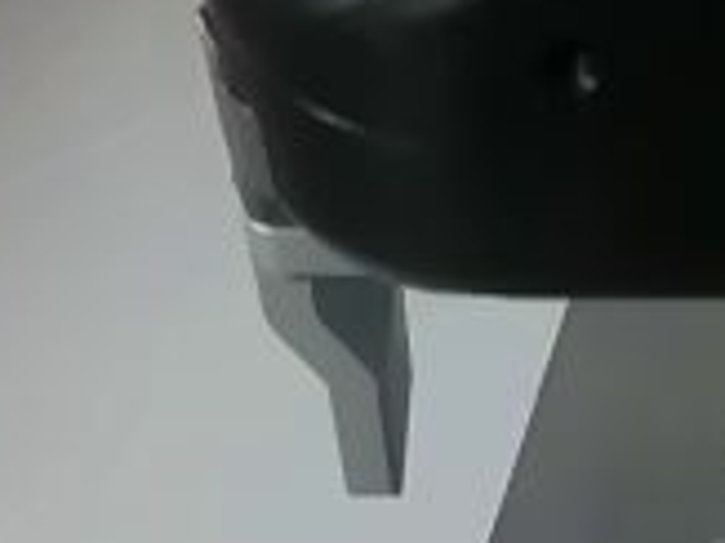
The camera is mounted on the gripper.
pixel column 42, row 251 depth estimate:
144 cm
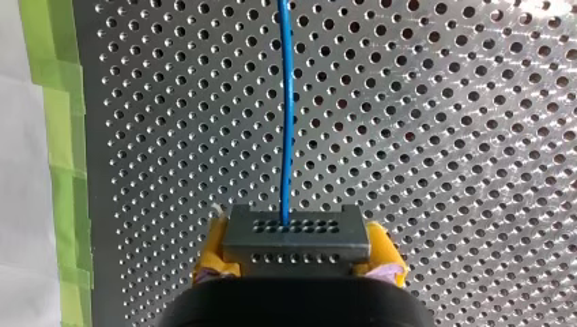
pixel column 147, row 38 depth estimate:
35 cm
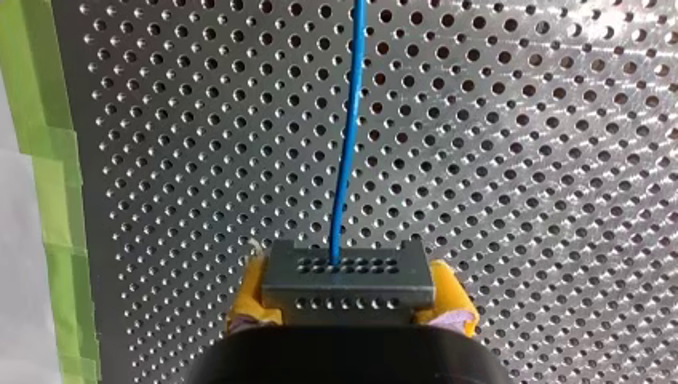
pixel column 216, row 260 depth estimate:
41 cm
